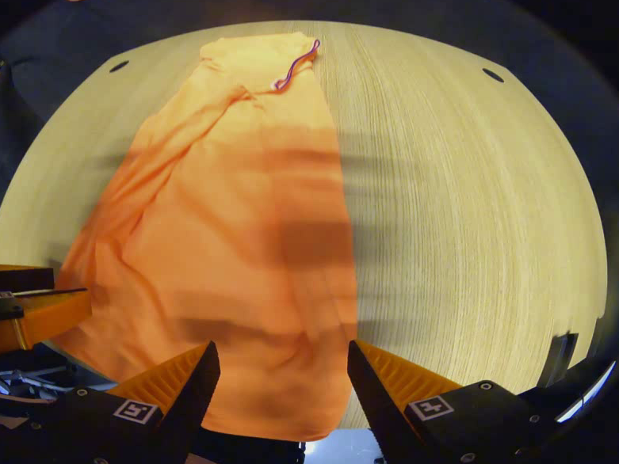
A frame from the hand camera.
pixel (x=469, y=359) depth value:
146 millimetres.
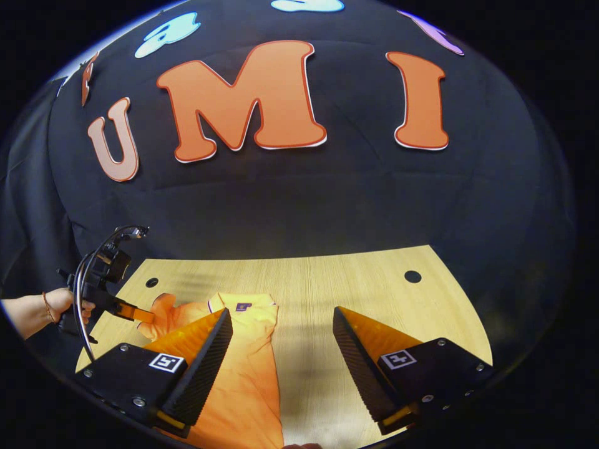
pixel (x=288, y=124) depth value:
354 millimetres.
